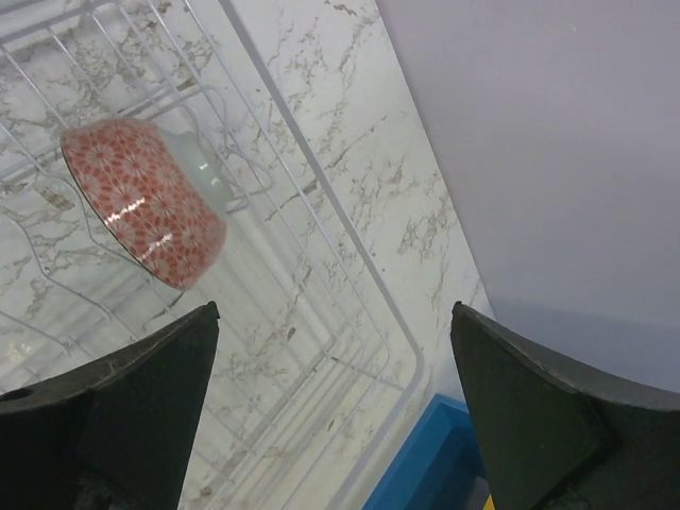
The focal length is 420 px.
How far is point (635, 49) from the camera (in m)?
0.364
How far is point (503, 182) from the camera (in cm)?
53.5
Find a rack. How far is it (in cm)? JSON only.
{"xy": [317, 371], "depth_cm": 45.6}
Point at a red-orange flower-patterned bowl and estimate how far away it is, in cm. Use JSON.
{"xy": [150, 204], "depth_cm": 21.2}
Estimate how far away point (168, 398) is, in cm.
10.5
